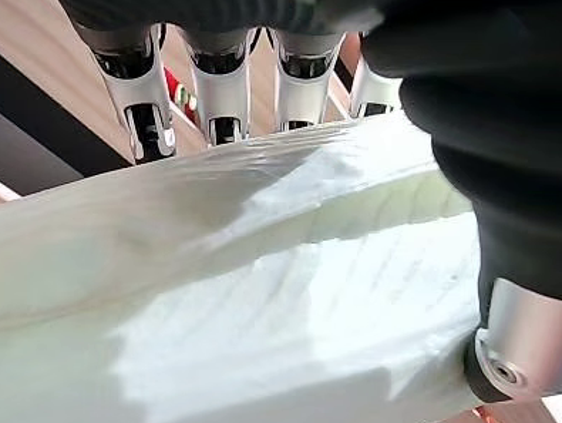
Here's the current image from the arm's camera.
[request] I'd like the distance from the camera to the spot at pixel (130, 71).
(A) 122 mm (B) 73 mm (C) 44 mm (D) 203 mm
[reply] (A)
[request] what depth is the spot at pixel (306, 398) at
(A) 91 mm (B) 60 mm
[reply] (A)
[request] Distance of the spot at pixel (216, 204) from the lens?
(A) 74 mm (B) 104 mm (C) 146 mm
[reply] (B)
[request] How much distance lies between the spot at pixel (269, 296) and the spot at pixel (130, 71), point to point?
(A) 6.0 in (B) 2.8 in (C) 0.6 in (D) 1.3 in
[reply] (B)
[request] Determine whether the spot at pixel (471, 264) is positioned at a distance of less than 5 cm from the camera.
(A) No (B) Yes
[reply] (A)
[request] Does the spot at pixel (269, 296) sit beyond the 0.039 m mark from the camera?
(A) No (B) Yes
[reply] (B)
